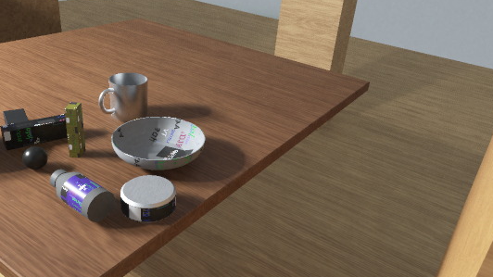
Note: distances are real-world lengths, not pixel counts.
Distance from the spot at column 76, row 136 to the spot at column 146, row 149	13.0cm
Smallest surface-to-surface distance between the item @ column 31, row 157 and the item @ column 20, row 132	6.4cm
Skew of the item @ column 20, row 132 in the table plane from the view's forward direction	49°
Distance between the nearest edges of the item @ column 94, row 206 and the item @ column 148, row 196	0.8cm
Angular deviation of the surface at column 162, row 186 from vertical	90°
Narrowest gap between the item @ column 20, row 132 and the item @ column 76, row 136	5.2cm
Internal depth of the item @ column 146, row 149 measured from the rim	3.8cm
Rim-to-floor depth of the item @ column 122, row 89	7.5cm
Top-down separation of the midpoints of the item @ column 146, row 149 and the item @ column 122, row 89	20.3cm
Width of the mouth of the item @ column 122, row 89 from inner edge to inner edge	7.8cm
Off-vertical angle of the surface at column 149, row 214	0°
